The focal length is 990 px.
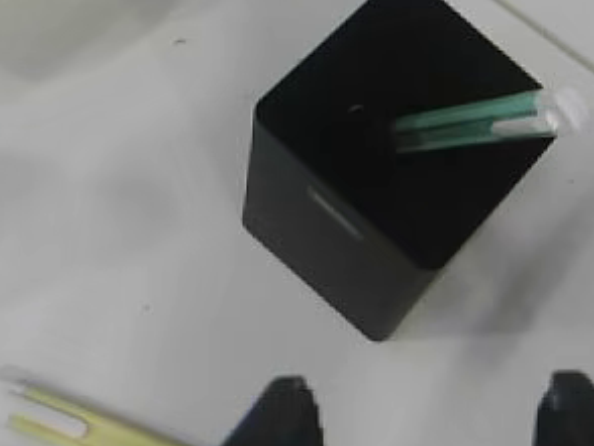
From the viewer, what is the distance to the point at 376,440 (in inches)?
14.53

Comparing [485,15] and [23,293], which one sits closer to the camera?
[23,293]

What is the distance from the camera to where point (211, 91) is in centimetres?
41.2

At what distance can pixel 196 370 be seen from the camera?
1.229 feet

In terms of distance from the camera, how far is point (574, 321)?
0.388 meters

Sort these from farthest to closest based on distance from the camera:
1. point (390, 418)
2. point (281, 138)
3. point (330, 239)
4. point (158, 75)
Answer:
1. point (158, 75)
2. point (390, 418)
3. point (330, 239)
4. point (281, 138)

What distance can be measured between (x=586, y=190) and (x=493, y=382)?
93 mm

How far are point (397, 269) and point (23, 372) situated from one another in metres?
0.149

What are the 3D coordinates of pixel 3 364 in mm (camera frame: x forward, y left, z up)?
(372, 103, -50)

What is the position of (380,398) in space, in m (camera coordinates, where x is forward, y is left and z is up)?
(0.374, -0.032, -0.066)

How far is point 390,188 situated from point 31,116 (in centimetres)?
14.3

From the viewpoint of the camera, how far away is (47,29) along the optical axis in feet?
1.370

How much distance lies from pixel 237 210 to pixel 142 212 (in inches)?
1.40

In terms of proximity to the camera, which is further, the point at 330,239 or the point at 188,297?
the point at 188,297

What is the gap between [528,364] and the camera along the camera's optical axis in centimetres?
38.1

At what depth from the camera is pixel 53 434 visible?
1.179ft

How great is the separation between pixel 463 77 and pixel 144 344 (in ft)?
0.499

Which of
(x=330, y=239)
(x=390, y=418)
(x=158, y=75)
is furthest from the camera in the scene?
(x=158, y=75)

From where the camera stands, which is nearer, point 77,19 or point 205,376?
point 205,376

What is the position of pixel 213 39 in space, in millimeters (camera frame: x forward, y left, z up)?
(421, 35, 77)

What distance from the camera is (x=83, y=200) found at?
394 mm

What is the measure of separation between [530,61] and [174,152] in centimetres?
15.8

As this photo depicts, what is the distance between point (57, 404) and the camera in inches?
14.25
